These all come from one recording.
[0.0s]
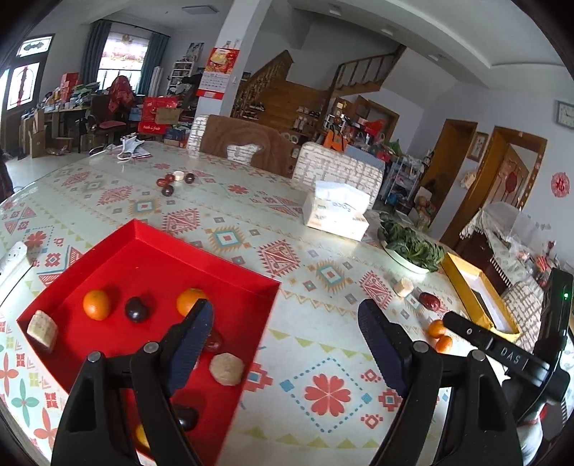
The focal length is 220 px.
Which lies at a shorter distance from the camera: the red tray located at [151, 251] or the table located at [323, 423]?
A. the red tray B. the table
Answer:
B. the table
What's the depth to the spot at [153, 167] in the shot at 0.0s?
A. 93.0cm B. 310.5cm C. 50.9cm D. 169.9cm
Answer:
C. 50.9cm
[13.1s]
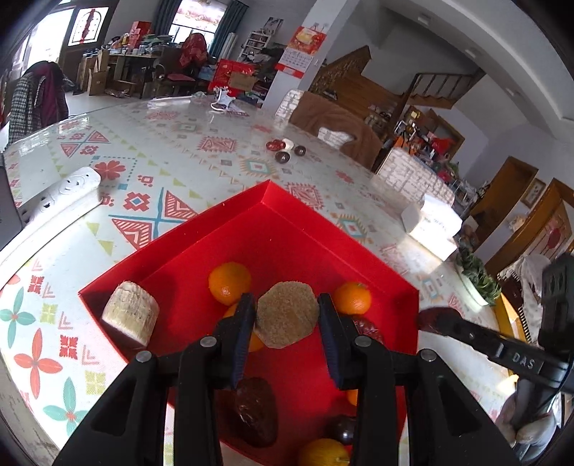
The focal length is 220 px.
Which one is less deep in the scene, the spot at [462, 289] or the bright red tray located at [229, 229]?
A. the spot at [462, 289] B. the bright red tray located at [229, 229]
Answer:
B. the bright red tray located at [229, 229]
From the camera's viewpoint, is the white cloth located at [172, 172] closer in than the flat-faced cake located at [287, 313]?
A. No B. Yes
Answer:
A. No
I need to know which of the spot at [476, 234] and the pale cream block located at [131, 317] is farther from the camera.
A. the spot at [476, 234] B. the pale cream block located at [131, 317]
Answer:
A. the spot at [476, 234]
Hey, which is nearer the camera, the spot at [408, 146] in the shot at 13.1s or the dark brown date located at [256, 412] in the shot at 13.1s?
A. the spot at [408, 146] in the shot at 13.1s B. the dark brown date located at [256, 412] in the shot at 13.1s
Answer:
B. the dark brown date located at [256, 412] in the shot at 13.1s
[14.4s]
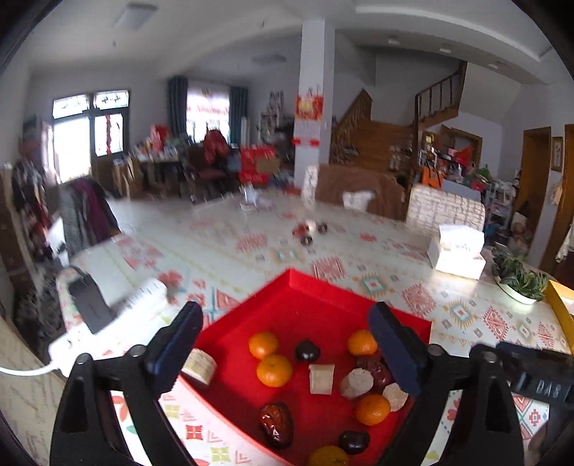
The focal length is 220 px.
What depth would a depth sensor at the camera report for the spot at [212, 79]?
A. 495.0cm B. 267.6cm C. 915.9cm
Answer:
A. 495.0cm
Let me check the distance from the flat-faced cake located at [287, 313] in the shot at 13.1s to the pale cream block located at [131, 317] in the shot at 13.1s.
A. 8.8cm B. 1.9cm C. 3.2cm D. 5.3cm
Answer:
A. 8.8cm
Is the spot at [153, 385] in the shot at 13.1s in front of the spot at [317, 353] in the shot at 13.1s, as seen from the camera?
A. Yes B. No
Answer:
A. Yes
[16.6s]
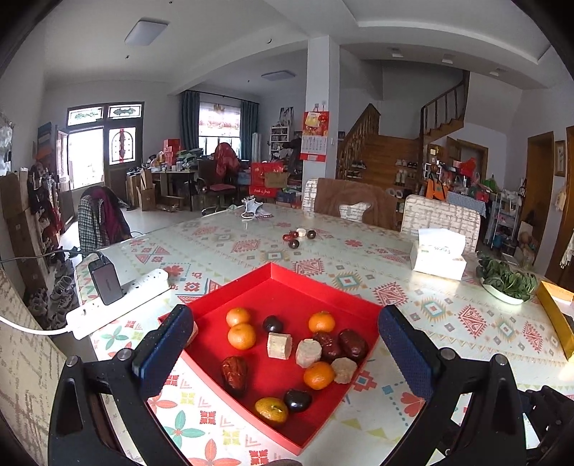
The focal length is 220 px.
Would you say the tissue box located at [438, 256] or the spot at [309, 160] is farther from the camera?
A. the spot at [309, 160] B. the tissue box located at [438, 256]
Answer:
A. the spot at [309, 160]
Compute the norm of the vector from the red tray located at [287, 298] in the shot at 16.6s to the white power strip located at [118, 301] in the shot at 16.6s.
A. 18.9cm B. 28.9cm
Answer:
B. 28.9cm
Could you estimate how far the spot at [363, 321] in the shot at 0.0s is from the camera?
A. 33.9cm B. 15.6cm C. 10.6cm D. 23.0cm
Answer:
C. 10.6cm
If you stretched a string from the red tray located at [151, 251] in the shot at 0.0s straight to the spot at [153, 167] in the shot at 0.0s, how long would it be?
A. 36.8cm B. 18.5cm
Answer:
A. 36.8cm
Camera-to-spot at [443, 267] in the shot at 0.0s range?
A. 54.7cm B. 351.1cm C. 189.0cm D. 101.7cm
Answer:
A. 54.7cm
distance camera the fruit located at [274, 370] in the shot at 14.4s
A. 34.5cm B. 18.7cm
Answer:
B. 18.7cm
